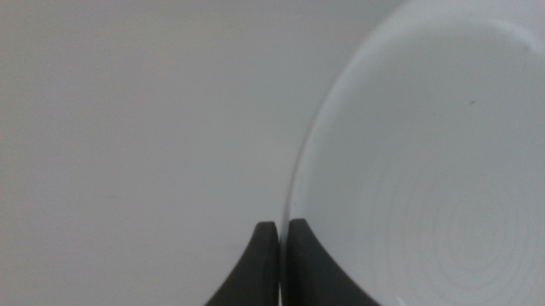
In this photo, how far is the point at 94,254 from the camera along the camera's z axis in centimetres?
25.4

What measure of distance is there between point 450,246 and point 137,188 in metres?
0.202

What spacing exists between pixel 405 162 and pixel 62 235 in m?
0.219

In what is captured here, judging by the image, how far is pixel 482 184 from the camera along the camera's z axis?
151mm

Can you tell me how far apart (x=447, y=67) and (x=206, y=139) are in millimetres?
188

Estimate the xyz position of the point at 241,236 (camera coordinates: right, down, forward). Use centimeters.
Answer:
(-2.3, 6.2, 28.7)

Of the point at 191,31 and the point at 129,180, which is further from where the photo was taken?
the point at 191,31

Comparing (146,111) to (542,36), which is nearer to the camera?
(542,36)

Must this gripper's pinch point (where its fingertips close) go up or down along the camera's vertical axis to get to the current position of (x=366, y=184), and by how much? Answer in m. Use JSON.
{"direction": "up", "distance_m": 0.020}

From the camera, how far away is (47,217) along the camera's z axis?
249 millimetres

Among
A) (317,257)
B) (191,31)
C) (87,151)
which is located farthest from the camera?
(191,31)

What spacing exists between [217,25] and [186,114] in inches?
3.09

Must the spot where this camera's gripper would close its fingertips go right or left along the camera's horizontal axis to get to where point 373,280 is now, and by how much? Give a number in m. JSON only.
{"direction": "right", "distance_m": 0.033}

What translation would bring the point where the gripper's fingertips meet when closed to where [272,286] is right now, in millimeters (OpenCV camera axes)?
(-4, -1, -33)

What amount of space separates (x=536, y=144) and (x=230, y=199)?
196mm

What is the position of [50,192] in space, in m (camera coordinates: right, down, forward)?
(-0.143, 0.026, 0.251)

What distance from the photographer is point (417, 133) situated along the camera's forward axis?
14.2cm

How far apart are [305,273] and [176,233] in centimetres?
20.4

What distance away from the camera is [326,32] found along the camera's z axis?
0.345 m

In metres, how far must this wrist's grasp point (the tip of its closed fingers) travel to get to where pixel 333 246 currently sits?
0.025

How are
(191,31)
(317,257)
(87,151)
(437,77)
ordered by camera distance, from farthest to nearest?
(191,31), (87,151), (437,77), (317,257)

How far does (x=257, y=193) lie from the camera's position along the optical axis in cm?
29.8

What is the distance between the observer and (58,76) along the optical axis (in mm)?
260

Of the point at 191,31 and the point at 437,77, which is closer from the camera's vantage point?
the point at 437,77

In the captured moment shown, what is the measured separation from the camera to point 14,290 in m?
0.236

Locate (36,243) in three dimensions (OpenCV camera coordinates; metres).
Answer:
(-0.148, 0.057, 0.244)

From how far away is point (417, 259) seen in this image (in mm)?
146
